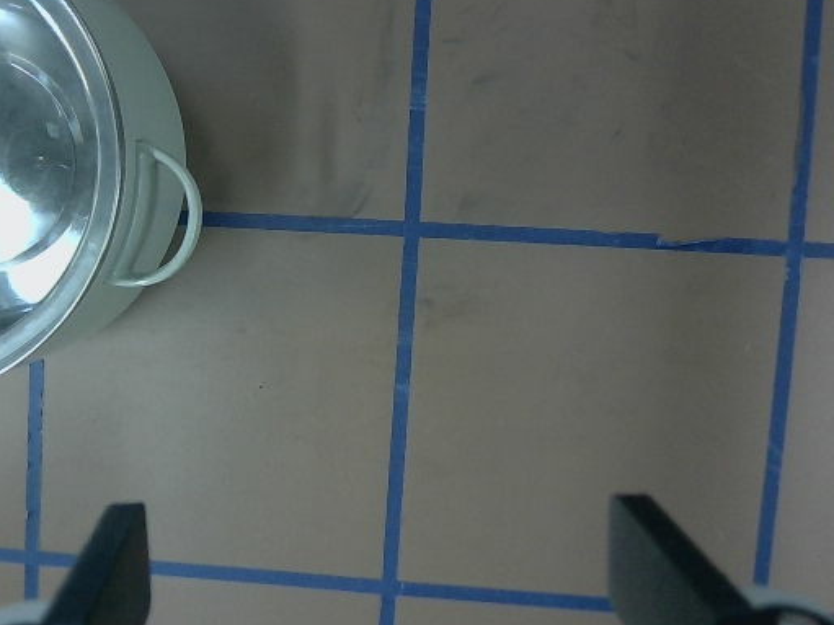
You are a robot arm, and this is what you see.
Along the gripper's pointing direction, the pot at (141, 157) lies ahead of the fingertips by 209 millimeters.
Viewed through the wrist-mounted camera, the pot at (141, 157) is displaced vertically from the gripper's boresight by 77 millimeters up.
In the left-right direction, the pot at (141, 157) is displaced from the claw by 96 millimeters to the left.
